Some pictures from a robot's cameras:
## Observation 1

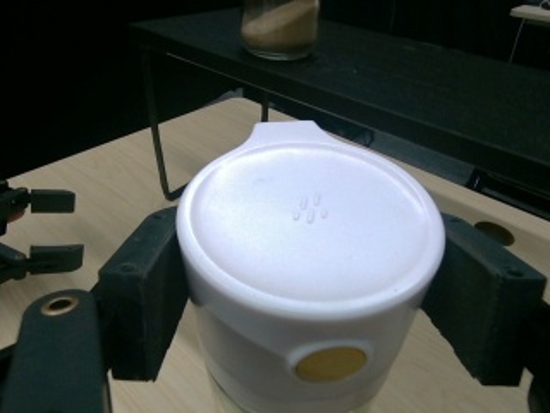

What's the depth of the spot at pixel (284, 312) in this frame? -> ~6.8 centimetres
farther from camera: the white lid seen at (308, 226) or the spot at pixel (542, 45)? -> the spot at pixel (542, 45)
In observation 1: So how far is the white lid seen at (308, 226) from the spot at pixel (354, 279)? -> ~1.6 centimetres
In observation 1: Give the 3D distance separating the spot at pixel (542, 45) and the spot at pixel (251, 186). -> ~236.7 centimetres
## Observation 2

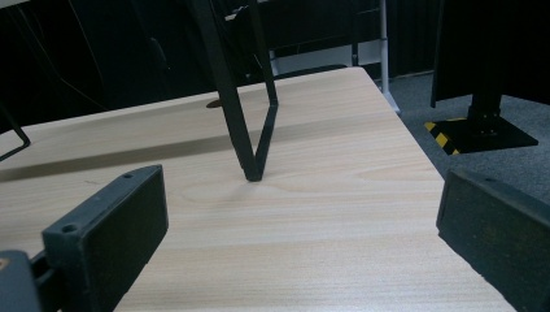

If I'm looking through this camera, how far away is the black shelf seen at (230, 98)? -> ~31.1 centimetres
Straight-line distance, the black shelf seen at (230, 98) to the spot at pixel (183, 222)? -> ~14.3 centimetres
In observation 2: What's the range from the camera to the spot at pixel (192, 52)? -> ~236.0 centimetres
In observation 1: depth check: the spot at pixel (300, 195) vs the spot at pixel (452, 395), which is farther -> the spot at pixel (452, 395)
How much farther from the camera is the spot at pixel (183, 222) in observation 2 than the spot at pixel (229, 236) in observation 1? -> 21.5 centimetres
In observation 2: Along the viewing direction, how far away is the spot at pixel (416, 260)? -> ~20.7 centimetres
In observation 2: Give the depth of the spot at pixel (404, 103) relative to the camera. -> ~196.3 centimetres
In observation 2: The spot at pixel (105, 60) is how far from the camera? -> ~165.5 centimetres
